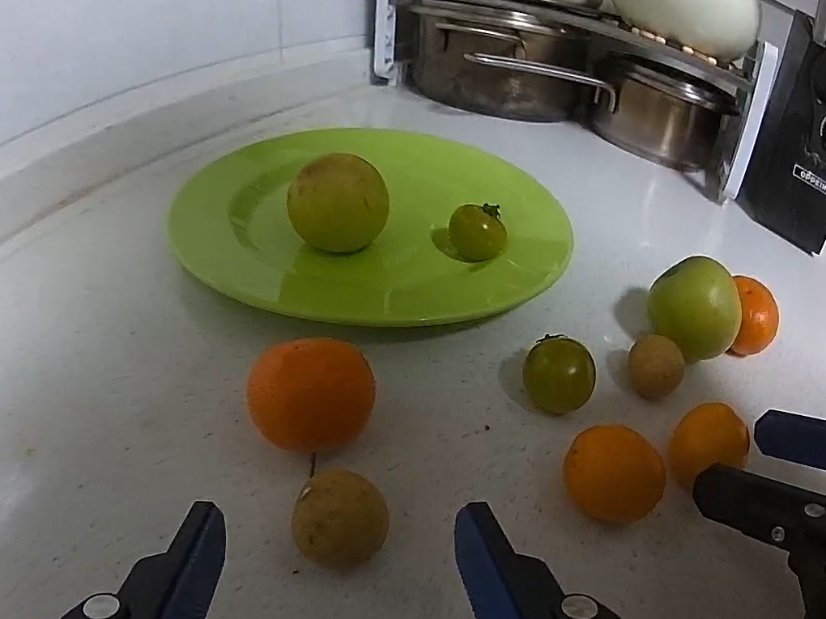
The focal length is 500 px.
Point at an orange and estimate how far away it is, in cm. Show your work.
Pixel: (311, 392)
Opposite edges: (246, 395), (374, 395)
Size in pixels = 374 - 246 = 128 px
Actual size ≈ 4.0 cm
Depth = focal length · actual size / size in pixels = 500 · 4.0 / 128 = 15.6 cm
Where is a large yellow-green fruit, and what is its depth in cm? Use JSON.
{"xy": [338, 198], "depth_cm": 21.4}
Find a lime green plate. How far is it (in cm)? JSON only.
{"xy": [234, 238], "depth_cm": 24.0}
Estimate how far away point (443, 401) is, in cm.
18.6
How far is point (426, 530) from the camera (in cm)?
15.0
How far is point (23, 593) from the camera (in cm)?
12.9
